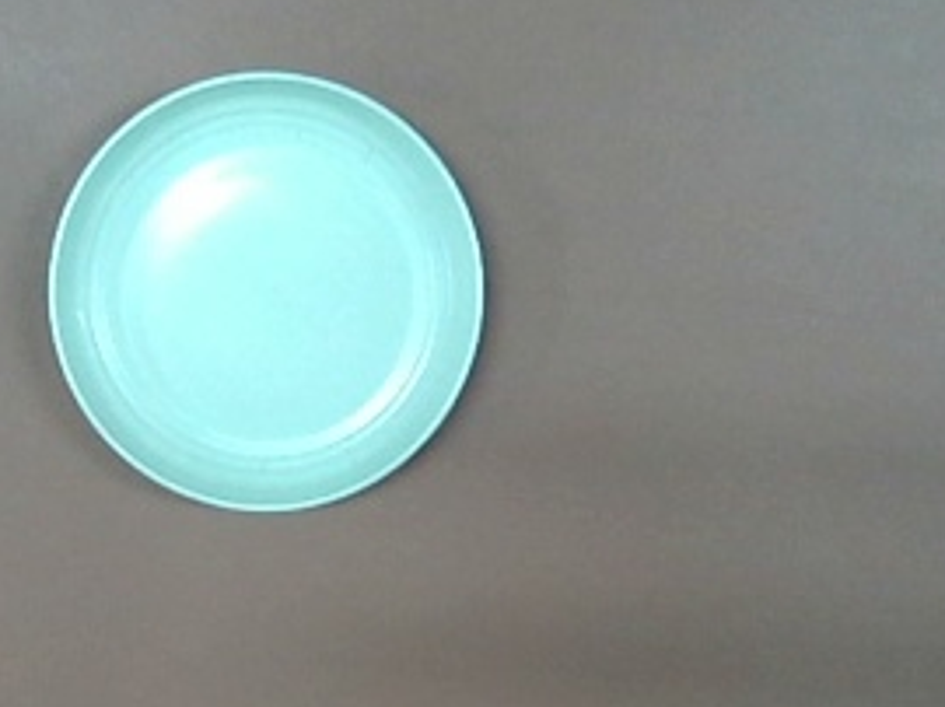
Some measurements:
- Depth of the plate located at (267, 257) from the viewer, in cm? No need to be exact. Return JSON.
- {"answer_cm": 63}
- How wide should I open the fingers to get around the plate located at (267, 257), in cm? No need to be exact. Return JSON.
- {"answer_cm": 20}
